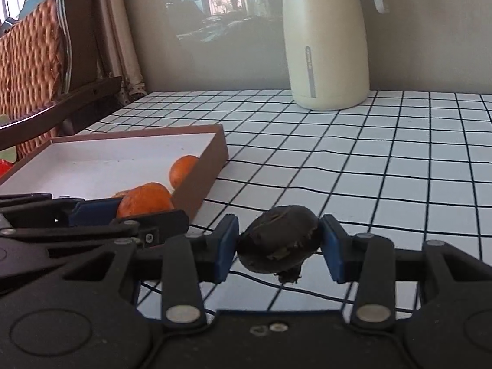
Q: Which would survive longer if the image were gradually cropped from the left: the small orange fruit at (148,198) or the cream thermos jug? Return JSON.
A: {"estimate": "the cream thermos jug"}
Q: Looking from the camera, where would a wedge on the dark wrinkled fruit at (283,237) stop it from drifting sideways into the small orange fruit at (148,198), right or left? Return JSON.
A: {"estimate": "left"}
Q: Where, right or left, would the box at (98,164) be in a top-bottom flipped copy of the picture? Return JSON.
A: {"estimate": "left"}
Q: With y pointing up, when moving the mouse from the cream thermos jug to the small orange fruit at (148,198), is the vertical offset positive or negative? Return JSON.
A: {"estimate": "negative"}
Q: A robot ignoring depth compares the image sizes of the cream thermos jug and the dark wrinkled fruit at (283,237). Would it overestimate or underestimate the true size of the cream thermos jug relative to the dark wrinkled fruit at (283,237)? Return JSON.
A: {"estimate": "underestimate"}
